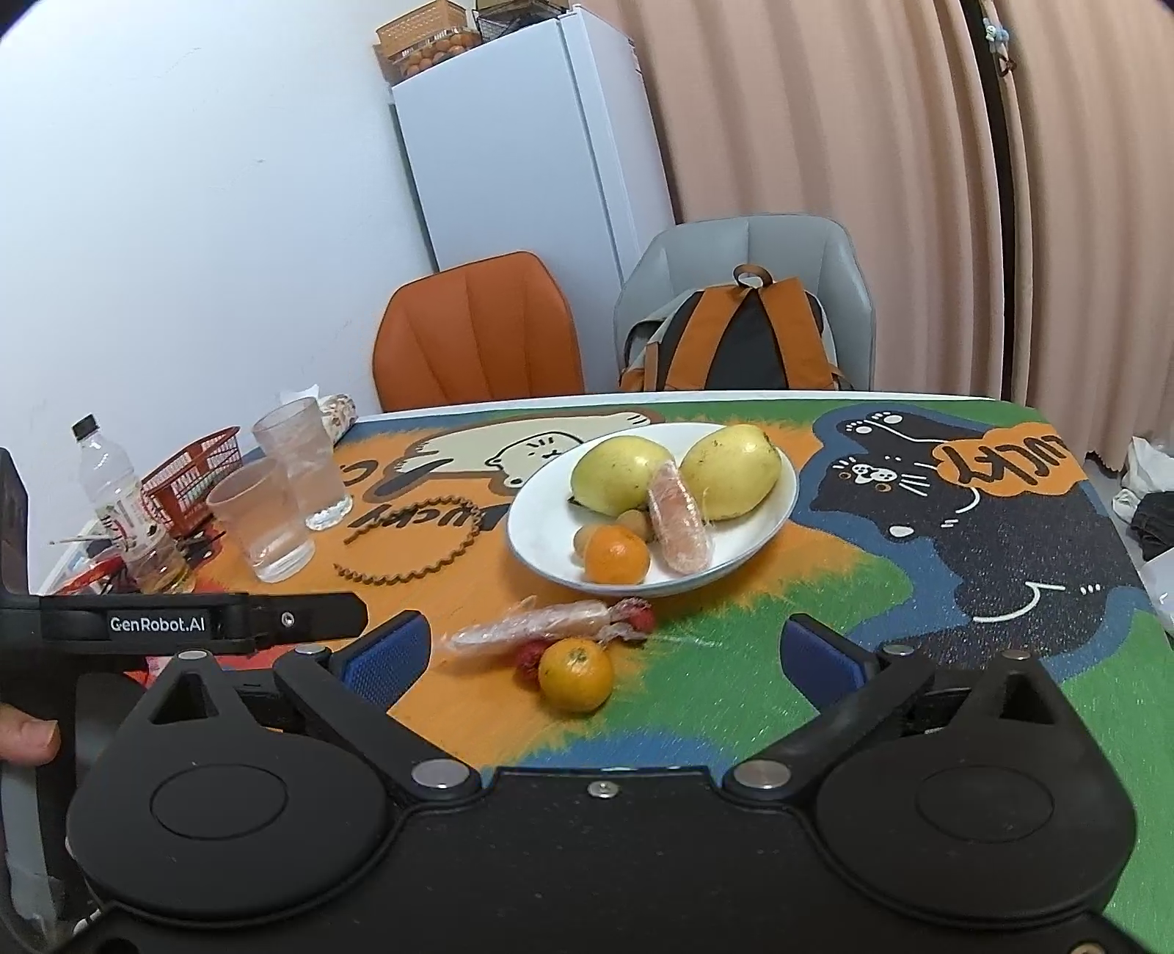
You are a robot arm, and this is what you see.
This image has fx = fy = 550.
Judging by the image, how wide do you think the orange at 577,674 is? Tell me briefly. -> Measured across, the orange at 577,674 comes to 3.9 cm.
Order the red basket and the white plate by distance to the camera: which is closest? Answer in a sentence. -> Checking the red basket against the white plate, the one with less depth is the white plate.
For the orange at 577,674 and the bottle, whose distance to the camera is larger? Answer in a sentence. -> Comparing how far the orange at 577,674 and the bottle are from the camera, the farther is the bottle.
